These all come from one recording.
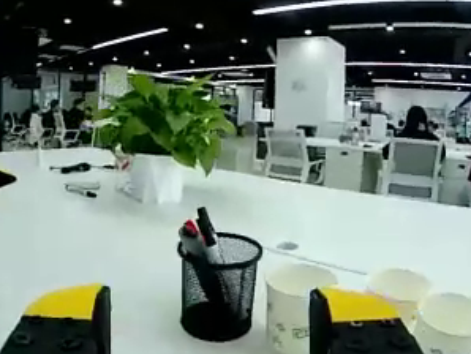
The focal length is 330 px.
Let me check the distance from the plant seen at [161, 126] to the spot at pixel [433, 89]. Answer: 6.03 metres
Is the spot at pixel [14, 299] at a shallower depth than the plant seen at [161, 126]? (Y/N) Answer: Y
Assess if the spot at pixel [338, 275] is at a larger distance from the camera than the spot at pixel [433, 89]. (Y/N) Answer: N
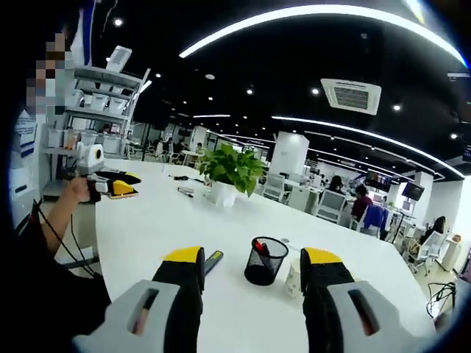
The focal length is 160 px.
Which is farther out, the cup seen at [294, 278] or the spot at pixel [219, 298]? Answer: The cup seen at [294, 278]
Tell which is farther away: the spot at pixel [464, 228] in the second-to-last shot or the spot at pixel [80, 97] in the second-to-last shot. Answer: The spot at pixel [80, 97] in the second-to-last shot
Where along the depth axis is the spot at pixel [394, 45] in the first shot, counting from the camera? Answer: 5.46 metres
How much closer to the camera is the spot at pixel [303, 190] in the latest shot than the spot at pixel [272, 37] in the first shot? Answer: 2.53 metres
